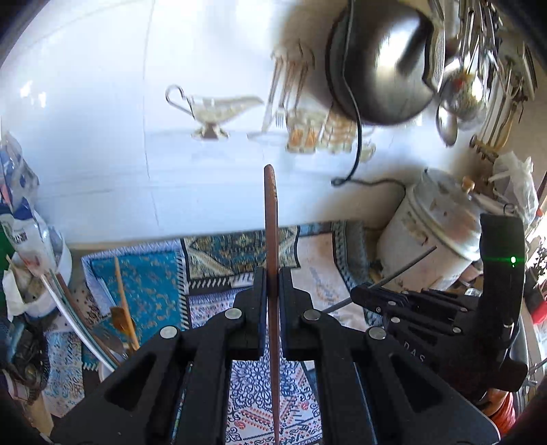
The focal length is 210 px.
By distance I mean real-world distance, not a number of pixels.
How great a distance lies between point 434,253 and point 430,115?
0.988 ft

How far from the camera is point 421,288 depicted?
370mm

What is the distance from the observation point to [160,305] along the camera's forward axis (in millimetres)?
319

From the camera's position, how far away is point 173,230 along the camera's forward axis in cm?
36.6

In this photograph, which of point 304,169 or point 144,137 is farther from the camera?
point 304,169

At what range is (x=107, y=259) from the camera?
32.8 centimetres

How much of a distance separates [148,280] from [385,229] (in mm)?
564

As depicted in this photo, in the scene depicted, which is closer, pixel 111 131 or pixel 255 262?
pixel 111 131

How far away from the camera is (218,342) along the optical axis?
6.0 cm

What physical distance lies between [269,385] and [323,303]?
197 mm

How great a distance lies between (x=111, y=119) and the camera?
198mm

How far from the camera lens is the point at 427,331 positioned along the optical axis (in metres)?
0.095

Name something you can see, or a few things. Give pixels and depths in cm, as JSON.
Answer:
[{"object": "brown utensil handle", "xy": [271, 219], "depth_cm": 12.8}]

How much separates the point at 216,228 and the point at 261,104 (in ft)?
0.781

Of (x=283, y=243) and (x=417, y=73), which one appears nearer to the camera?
(x=417, y=73)

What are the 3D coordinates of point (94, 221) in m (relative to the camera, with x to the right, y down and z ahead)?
(-0.340, 0.003, 0.289)

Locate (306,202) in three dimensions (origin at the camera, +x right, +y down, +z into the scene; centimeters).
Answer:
(6.5, -3.6, 41.4)

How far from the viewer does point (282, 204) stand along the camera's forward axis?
39.9 centimetres
